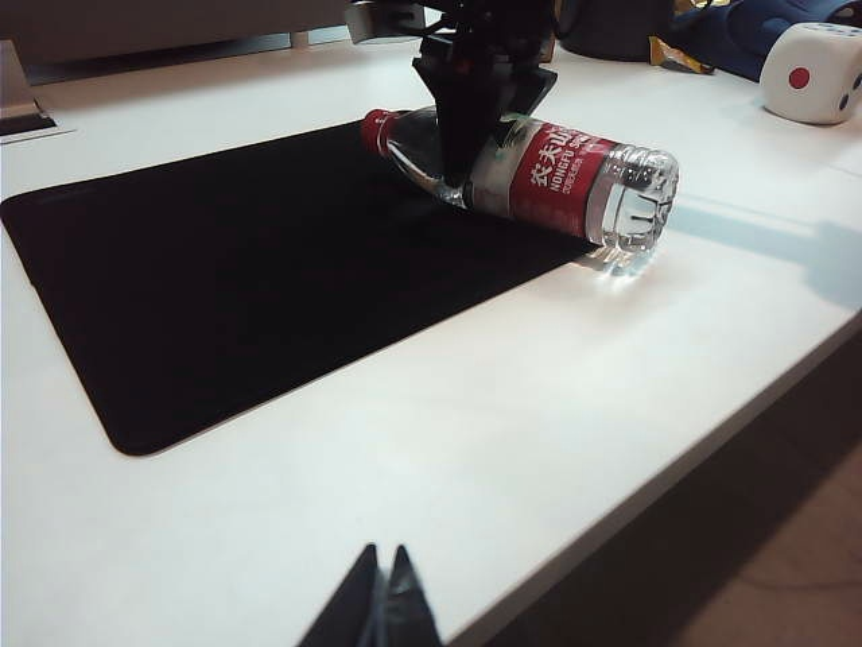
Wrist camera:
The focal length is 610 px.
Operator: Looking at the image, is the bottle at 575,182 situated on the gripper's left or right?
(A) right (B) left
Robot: (A)
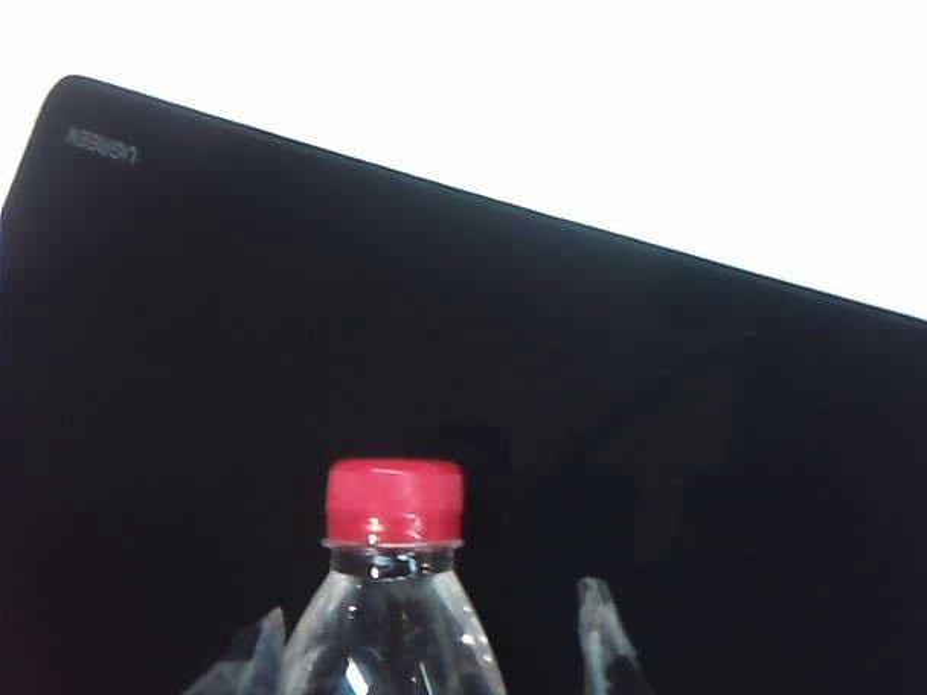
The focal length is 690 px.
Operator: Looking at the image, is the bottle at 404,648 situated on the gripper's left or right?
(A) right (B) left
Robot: (B)
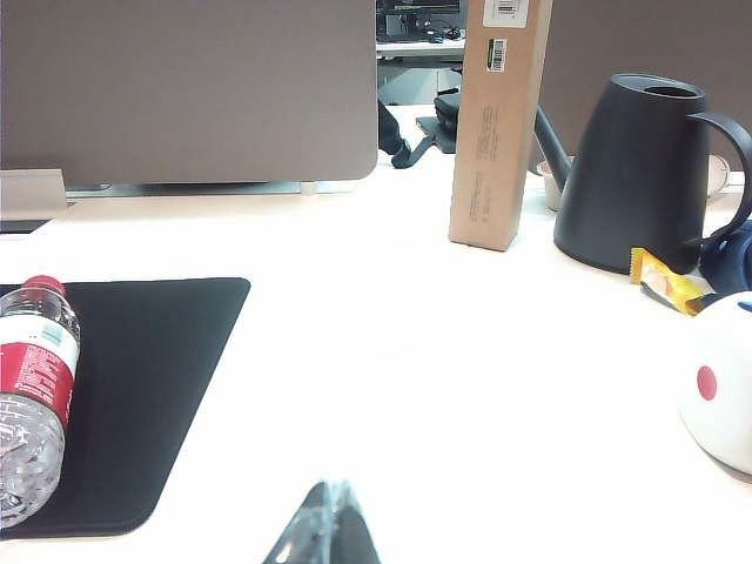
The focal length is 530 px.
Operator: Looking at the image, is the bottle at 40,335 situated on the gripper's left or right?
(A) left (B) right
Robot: (A)
